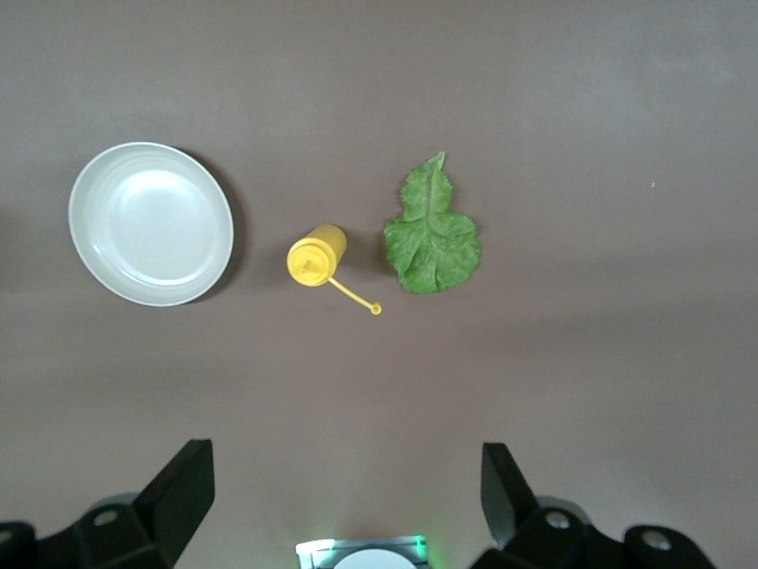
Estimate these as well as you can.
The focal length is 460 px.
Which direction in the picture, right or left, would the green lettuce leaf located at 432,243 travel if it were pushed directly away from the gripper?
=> Right
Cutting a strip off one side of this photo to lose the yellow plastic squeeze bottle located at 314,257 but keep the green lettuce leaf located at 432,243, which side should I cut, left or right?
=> Left
